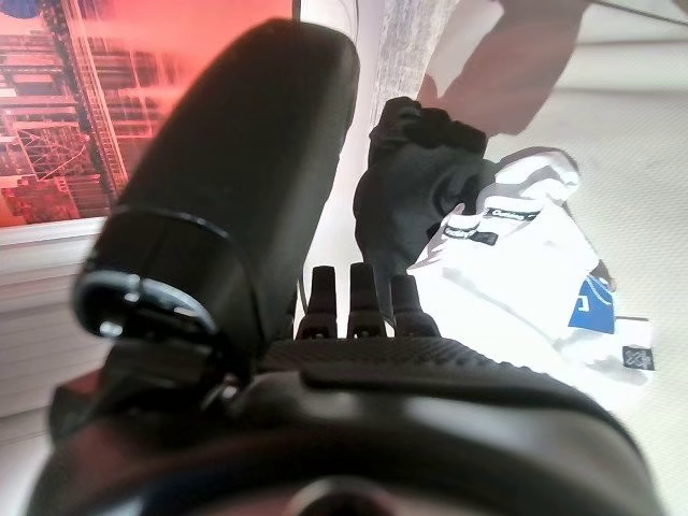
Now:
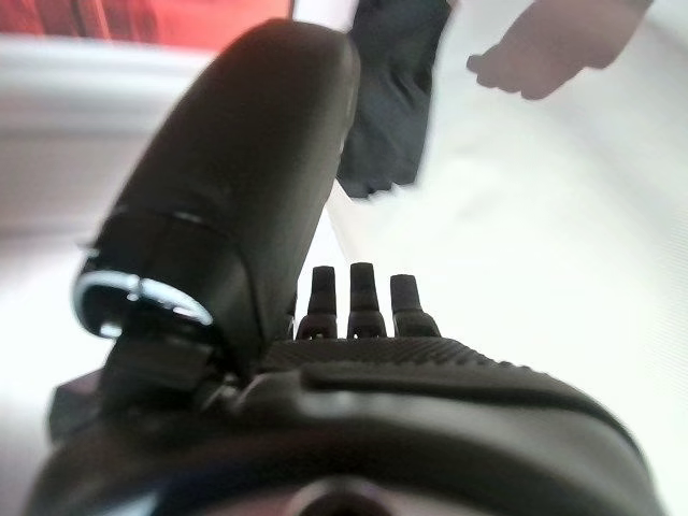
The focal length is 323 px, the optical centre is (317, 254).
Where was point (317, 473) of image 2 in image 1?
on the gripper
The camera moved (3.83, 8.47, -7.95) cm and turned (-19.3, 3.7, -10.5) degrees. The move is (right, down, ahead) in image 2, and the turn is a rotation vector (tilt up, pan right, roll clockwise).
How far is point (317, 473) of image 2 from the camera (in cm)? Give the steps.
In image 1: it moves with the camera, so can't triangulate
Depth by eye ≈ 4.6 cm
